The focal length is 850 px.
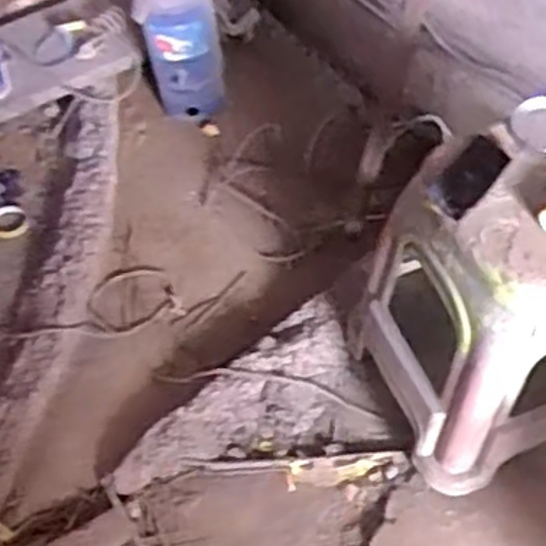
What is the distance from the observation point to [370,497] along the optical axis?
1422 mm

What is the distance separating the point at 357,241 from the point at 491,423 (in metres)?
0.611

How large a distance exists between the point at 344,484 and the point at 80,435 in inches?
18.92

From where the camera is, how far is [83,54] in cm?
196.2

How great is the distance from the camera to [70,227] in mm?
1753

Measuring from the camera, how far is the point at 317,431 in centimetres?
149.5

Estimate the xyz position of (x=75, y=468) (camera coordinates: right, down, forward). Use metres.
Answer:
(-0.345, 0.343, 1.481)

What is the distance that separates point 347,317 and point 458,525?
0.421 m

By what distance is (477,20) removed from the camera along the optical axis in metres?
1.574

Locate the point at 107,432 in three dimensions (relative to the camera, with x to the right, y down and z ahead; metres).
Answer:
(-0.295, 0.286, 1.513)

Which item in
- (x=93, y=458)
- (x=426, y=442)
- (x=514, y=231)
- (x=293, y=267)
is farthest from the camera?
(x=293, y=267)

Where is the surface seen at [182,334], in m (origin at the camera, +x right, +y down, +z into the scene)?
(-0.175, 0.120, 1.653)

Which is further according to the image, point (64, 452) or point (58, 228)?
point (58, 228)

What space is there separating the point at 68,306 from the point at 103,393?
188mm

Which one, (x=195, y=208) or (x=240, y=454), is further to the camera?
(x=195, y=208)

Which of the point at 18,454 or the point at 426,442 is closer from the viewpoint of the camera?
the point at 426,442

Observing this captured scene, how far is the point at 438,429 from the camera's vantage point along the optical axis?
1.313 metres

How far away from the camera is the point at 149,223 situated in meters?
1.848

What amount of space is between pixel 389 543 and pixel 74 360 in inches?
26.23

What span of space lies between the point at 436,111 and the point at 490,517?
0.807 m

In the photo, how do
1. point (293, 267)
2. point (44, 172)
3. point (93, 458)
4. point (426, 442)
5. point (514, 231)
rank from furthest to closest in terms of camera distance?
point (44, 172) > point (293, 267) > point (93, 458) > point (426, 442) > point (514, 231)

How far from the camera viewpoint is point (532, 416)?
1.272 m

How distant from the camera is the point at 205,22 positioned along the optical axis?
5.732 ft
